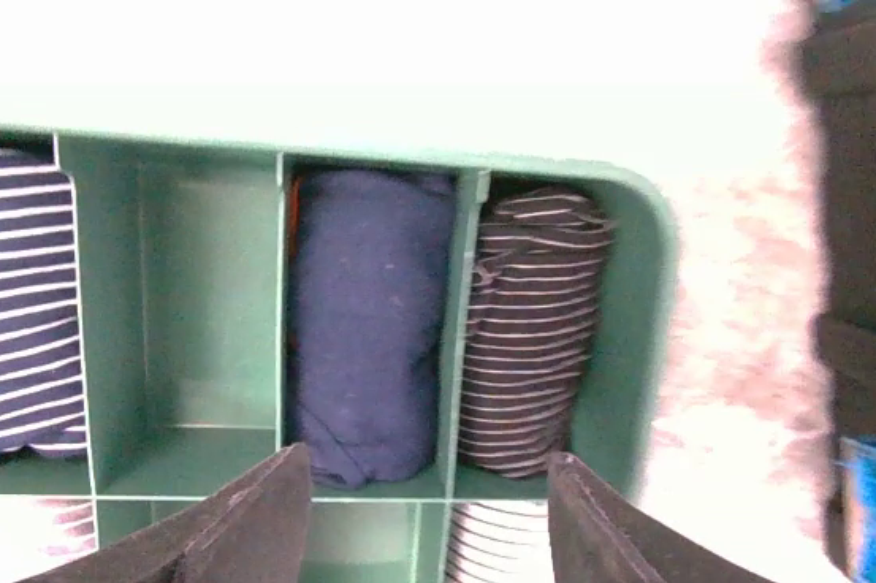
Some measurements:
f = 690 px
TCP-closest the plain navy roll @ column 366, row 333 or the navy-and-white striped roll @ column 3, row 325 = the plain navy roll
distance from camera to the tray @ column 211, row 317 = 279mm
the tray @ column 211, row 317 lateral position vs fingertips = left 92mm
